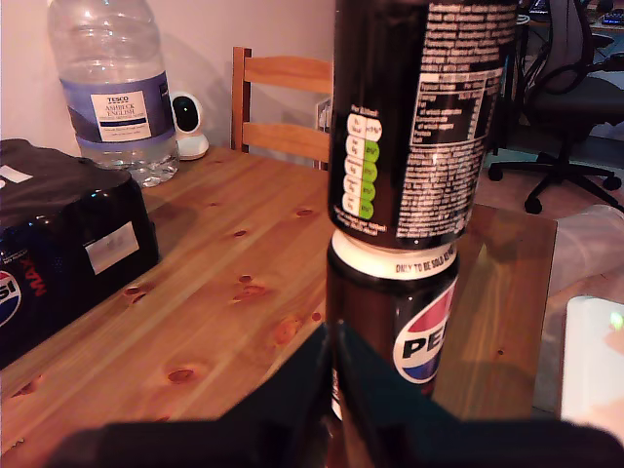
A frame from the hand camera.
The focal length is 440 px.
What depth does the camera see pixel [294, 98] at?
[a] 0.774 meters
[b] 1.334 meters
[b]
Need depth of pixel [92, 189] from the camera.
[a] 2.276 meters
[b] 1.039 meters
[c] 4.985 meters
[d] 0.474 meters
[d]
Find the depth of pixel [6, 70].
[a] 0.161 meters
[b] 0.607 meters
[c] 0.313 meters
[b]
I'd like to know the distance between the shrink-wrapped multipack near [58, 253] and pixel [294, 98].
[a] 1.651 meters
[b] 1.011 meters
[b]
Where along the depth axis is the shrink-wrapped multipack near [58, 253], counting from the camera?
[a] 0.442 meters
[b] 3.552 meters
[c] 1.774 meters
[d] 0.886 meters
[a]
